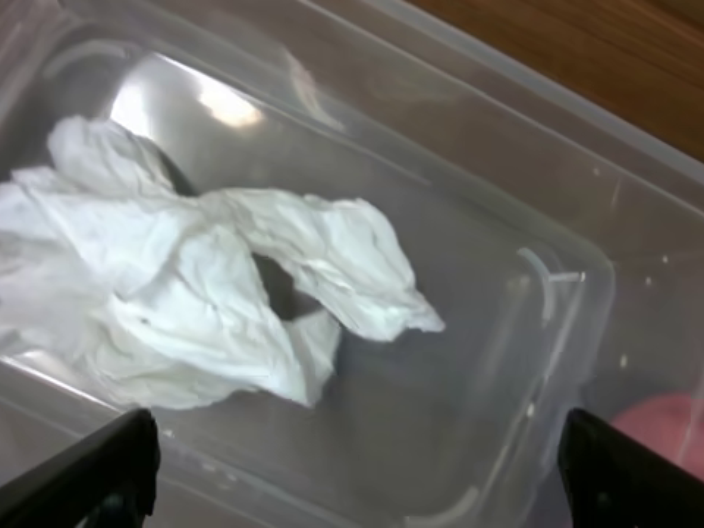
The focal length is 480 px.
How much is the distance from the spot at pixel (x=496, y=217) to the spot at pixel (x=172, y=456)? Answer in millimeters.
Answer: 193
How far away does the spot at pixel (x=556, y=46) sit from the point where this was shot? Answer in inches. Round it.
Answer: 10
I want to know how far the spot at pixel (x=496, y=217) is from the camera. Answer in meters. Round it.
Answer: 0.24
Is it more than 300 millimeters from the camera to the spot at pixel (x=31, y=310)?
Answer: No.
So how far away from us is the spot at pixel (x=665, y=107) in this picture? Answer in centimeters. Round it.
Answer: 26
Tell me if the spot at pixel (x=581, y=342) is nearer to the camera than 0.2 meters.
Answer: No.
